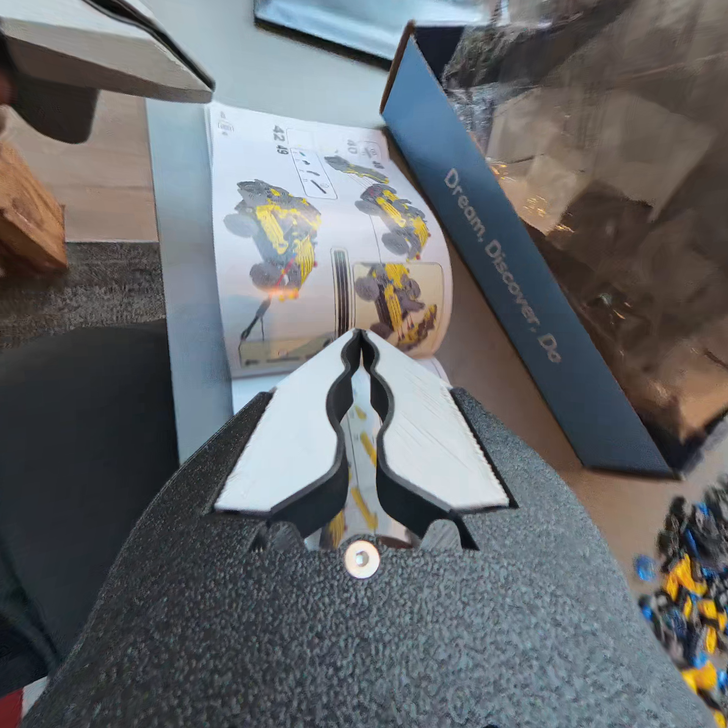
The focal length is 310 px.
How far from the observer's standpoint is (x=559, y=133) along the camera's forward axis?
19.8 centimetres

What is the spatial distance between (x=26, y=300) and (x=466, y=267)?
39.14 inches

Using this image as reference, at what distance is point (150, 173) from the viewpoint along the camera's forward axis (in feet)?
2.873

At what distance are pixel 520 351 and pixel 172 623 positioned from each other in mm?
241

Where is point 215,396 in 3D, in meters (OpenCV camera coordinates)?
(-0.079, 0.017, 0.163)

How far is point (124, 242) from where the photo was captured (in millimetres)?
809

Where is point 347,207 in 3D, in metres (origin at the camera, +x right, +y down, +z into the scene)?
(-0.010, -0.093, 0.183)

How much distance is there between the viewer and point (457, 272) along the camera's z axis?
234mm

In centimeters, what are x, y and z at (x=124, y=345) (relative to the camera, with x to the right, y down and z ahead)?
(-20.1, -1.5, 25.7)

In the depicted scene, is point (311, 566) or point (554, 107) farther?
point (554, 107)

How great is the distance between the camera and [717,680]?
8.15 inches

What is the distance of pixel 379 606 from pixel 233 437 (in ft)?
0.172

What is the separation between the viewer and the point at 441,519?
0.064m

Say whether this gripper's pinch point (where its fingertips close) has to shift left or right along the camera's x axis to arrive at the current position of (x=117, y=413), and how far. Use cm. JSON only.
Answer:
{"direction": "left", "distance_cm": 18.8}

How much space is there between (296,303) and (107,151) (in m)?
1.123

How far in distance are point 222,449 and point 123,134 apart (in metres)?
1.239

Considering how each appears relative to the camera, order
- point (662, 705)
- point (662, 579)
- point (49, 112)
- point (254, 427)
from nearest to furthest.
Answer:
point (662, 705) → point (254, 427) → point (49, 112) → point (662, 579)

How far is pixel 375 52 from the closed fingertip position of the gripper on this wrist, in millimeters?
270

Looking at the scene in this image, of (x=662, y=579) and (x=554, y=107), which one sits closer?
(x=554, y=107)

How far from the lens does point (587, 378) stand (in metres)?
0.194

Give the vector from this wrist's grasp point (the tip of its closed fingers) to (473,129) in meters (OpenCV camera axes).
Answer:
(0.075, -0.146, 0.056)

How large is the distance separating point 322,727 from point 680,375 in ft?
0.810

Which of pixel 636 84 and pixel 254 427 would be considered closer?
pixel 254 427

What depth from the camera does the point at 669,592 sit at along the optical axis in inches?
8.54

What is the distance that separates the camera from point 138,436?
0.232 meters

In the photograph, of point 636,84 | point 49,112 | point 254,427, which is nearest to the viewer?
point 254,427

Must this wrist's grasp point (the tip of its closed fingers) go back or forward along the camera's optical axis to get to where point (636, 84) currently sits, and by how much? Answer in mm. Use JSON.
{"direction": "forward", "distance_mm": 23}
